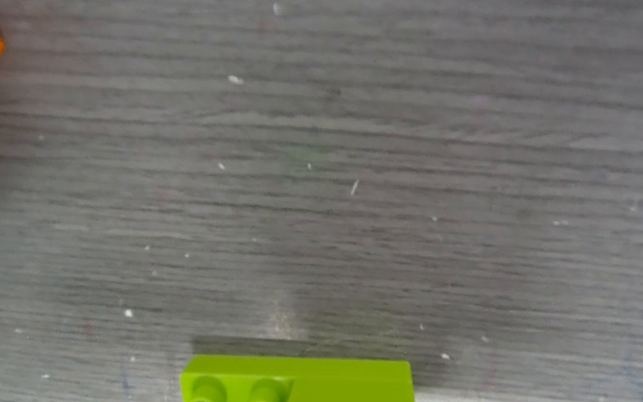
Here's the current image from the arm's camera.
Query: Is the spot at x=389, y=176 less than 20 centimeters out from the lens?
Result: Yes
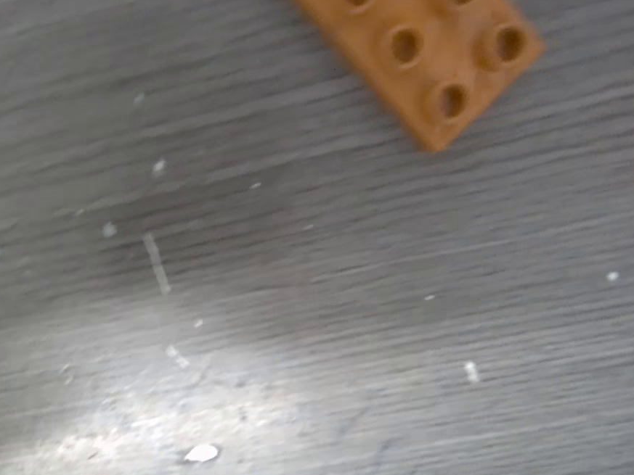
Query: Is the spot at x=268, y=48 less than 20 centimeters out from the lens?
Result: Yes
